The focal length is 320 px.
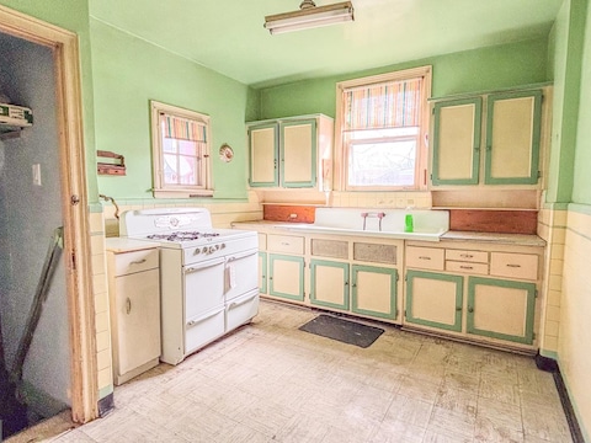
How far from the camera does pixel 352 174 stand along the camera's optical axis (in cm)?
368

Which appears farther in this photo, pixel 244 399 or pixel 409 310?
pixel 409 310

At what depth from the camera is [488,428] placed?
1.65m

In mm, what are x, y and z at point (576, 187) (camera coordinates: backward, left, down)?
(-1923, -1844, -221)

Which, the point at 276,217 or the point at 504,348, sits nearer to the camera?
the point at 504,348

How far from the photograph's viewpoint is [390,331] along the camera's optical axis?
2884 mm

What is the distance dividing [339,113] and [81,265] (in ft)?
9.47

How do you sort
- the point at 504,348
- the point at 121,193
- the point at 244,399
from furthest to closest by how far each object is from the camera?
the point at 121,193
the point at 504,348
the point at 244,399

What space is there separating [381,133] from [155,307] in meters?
2.75

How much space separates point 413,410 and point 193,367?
5.12ft

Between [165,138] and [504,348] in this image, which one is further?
[165,138]

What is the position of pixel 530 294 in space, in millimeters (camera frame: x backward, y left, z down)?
(-2293, -1809, 563)

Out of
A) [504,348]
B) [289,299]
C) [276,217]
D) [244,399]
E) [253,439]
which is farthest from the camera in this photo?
[276,217]

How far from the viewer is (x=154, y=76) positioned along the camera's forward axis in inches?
123

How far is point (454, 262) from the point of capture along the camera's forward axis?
2565mm

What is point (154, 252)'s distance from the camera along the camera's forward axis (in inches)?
95.8

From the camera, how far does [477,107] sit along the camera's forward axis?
262 centimetres

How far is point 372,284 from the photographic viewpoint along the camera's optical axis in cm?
300

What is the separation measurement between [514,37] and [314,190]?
7.65 feet

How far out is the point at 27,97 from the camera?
1992mm

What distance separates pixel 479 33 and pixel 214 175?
115 inches

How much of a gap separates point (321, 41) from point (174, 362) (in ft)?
9.61

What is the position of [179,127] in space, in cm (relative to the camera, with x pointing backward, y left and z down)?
(-337, 116, -96)
